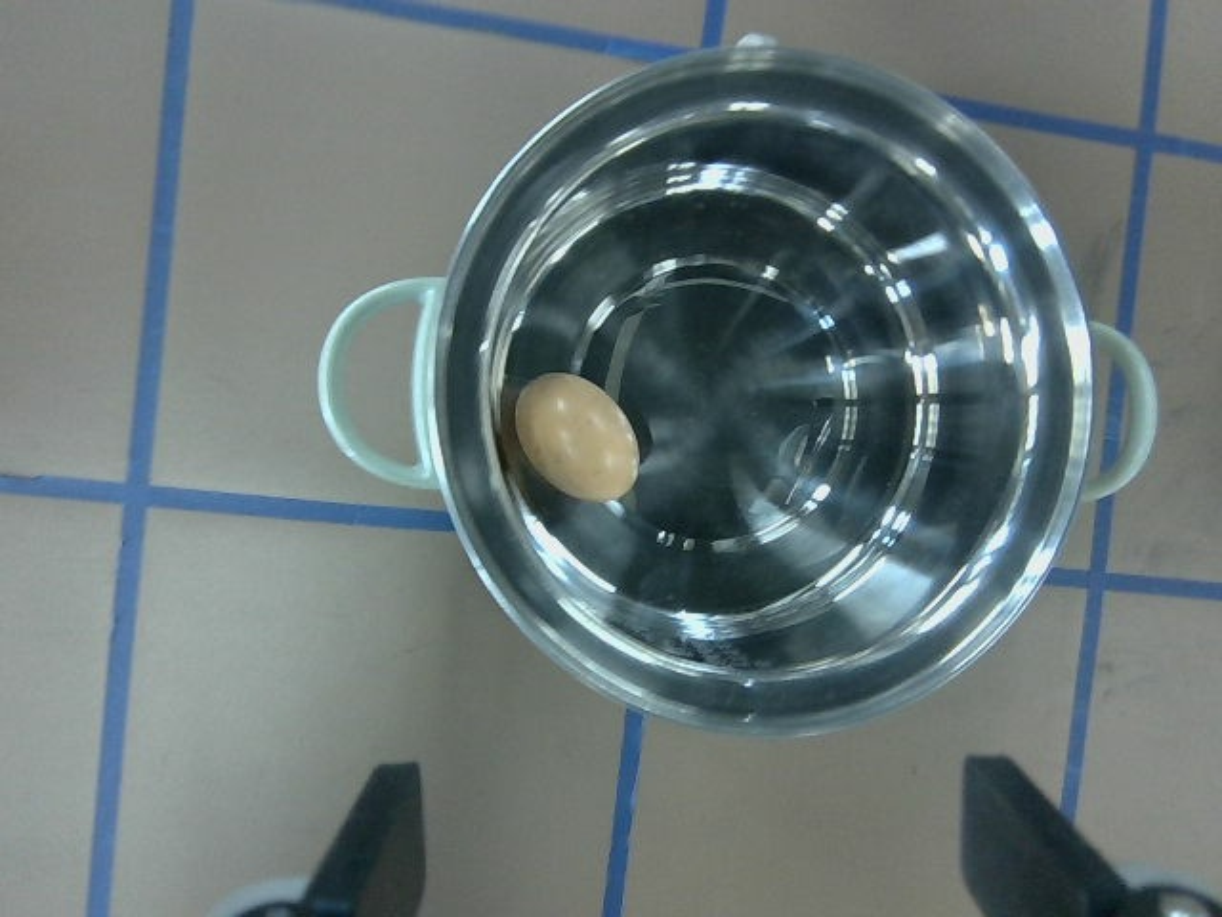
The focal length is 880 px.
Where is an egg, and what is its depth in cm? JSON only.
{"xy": [575, 434], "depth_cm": 34.9}
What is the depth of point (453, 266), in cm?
28.2
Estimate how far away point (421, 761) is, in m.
0.42
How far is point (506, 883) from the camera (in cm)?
42.4
